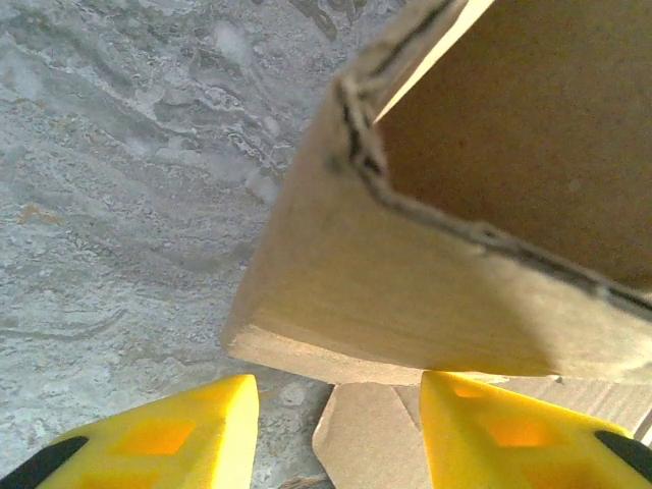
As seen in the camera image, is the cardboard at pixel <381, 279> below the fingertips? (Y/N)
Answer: N.
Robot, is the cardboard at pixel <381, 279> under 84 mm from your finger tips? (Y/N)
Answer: Y.
